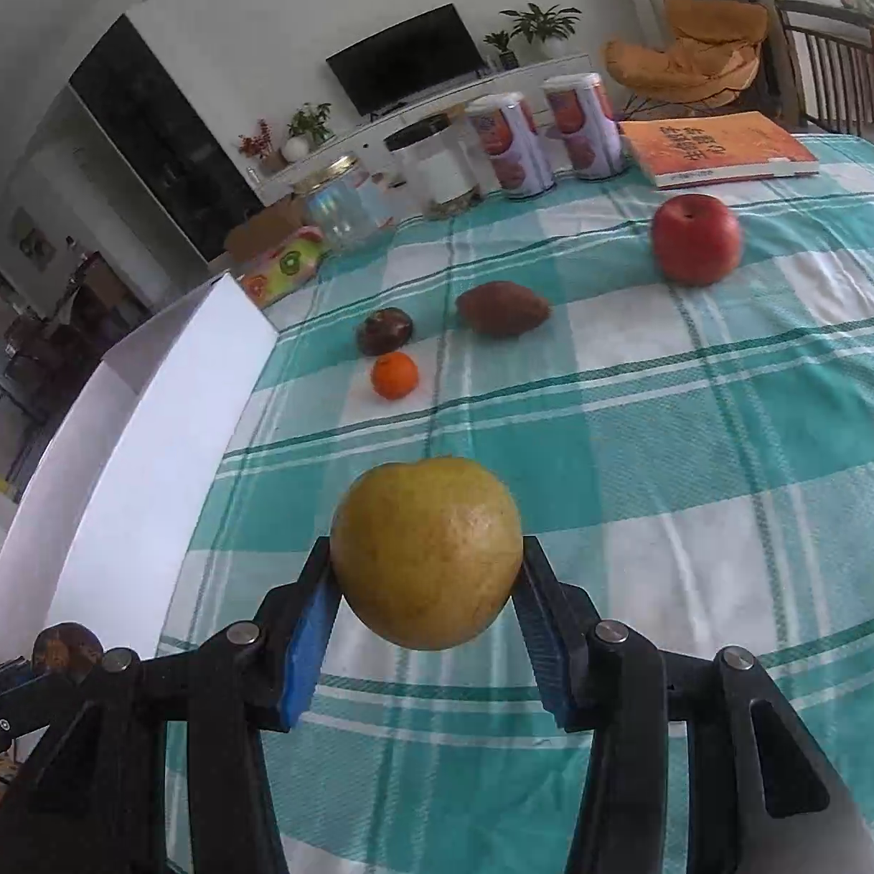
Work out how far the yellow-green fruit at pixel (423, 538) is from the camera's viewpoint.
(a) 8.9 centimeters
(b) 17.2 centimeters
a

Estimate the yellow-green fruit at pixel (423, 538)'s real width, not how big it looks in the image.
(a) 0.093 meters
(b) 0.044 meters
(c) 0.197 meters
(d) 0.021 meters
b

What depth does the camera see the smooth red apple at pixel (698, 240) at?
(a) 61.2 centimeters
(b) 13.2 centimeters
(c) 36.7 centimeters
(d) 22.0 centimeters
d

